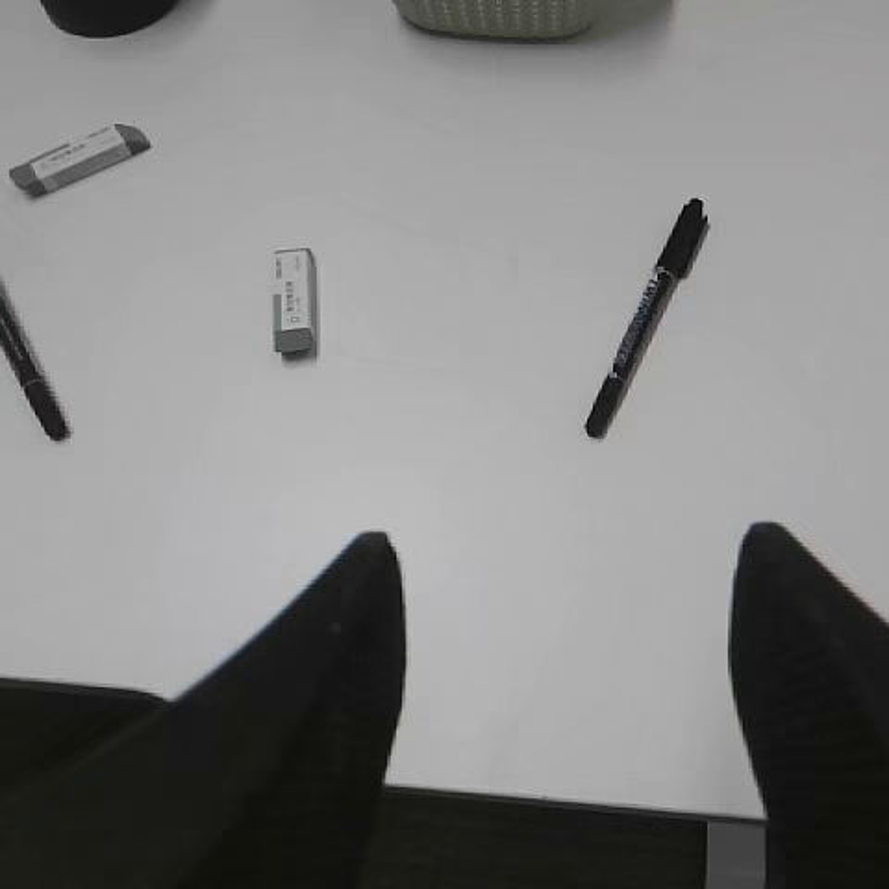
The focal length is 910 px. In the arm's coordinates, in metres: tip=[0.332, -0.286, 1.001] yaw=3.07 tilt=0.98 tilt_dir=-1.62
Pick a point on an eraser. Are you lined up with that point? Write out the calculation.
Eraser: pixel (115, 143)
Going straight down, the gripper lands at: (585, 827)
Gap right in the picture ~ -0.225 m
Gap up in the picture ~ 0.310 m
Picture right, in the arm's axes = (cos(yaw), sin(yaw)) = (cos(3.07), sin(3.07)) = (-0.997, 0.072)
Picture up, in the arm's axes = (-sin(yaw), cos(yaw)) = (-0.072, -0.997)
Move = gap right * picture right + gap up * picture up = -0.225 * (-0.997, 0.072) + 0.310 * (-0.072, -0.997) = (0.202, -0.325) m
Target = tip + move = (0.332, -0.286) + (0.202, -0.325) = (0.534, -0.611) m
Distance to move = sqrt(0.202**2 + (-0.325)**2) = 0.383 m
Lined up (within 0.02 m)? 0.383 >= 0.02, so no
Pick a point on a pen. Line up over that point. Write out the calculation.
Pen: pixel (675, 263)
Going straight down, the gripper lands at: (585, 827)
Gap right in the picture ~ 0.045 m
Gap up in the picture ~ 0.232 m
Picture right, in the arm's axes = (cos(yaw), sin(yaw)) = (cos(3.07), sin(3.07)) = (-0.997, 0.072)
Picture up, in the arm's axes = (-sin(yaw), cos(yaw)) = (-0.072, -0.997)
Move = gap right * picture right + gap up * picture up = 0.045 * (-0.997, 0.072) + 0.232 * (-0.072, -0.997) = (-0.062, -0.228) m
Target = tip + move = (0.332, -0.286) + (-0.062, -0.228) = (0.270, -0.514) m
Distance to move = sqrt((-0.062)**2 + (-0.228)**2) = 0.236 m
Lined up before moving (within 0.02 m)? 0.236 >= 0.02, so no
